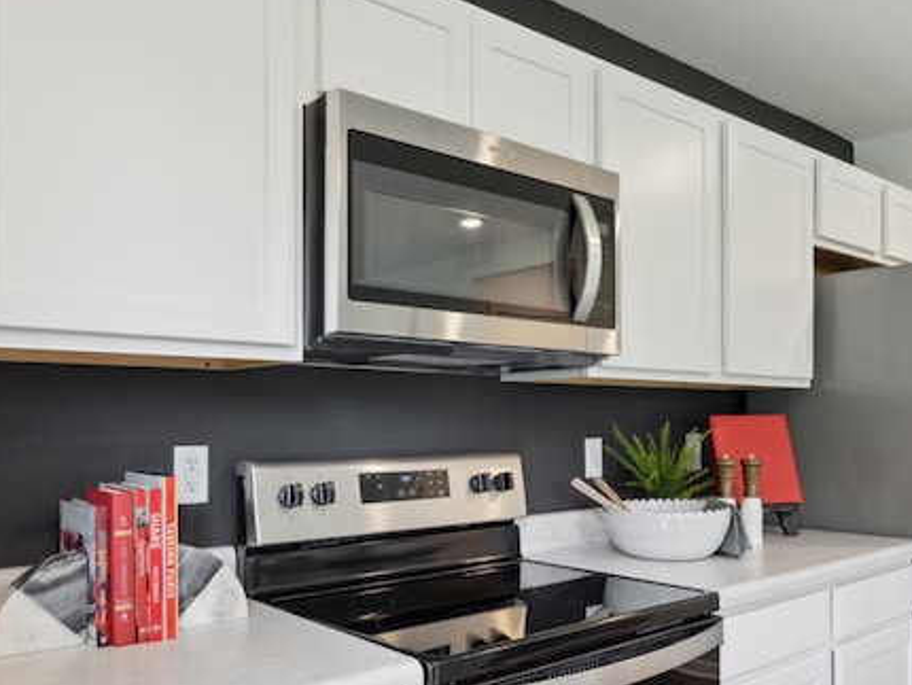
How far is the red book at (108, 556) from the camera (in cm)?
144.4
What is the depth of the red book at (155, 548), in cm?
148.3
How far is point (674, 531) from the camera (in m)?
2.236
